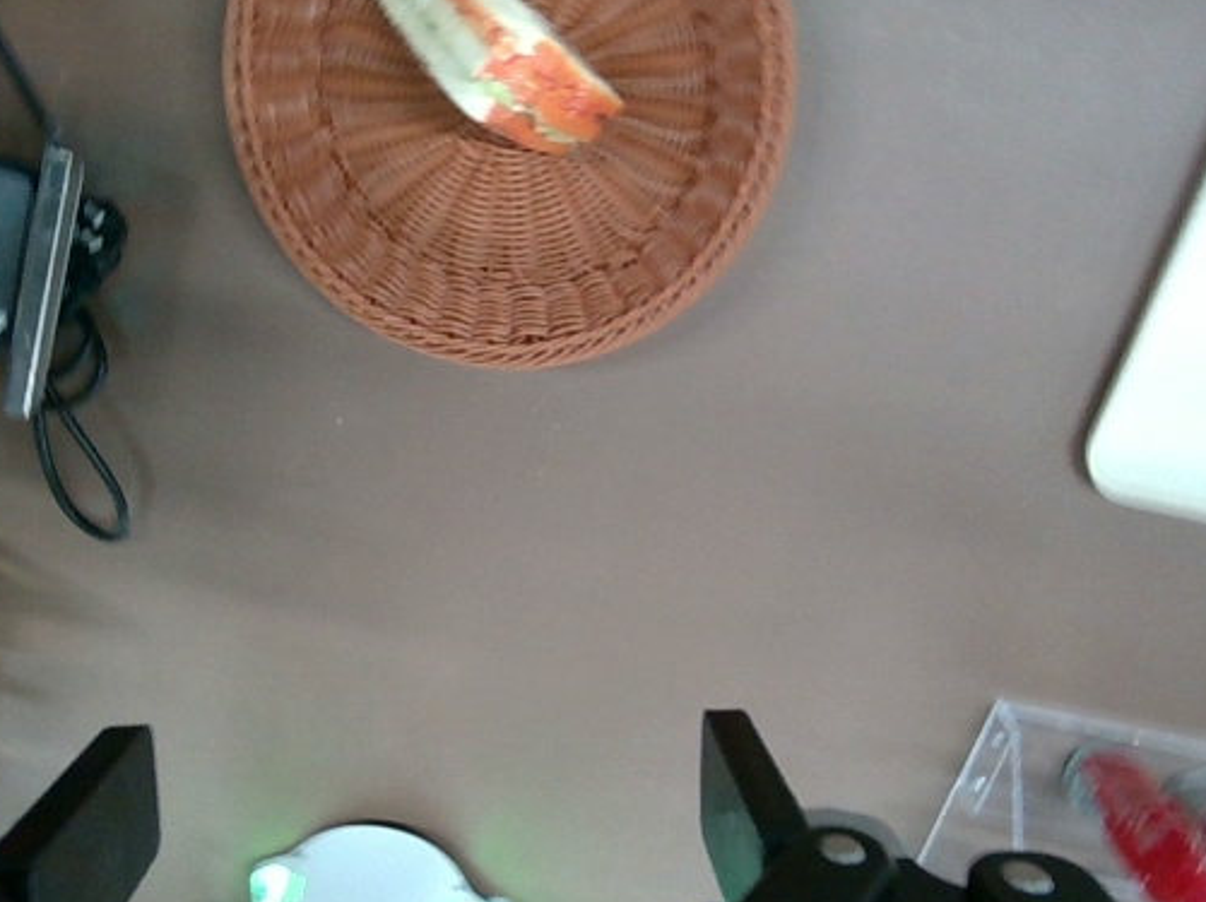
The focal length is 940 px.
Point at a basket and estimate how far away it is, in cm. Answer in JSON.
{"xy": [477, 248], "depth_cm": 54.9}
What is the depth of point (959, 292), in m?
0.56
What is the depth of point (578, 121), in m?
0.48
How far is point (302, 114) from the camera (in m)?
0.51
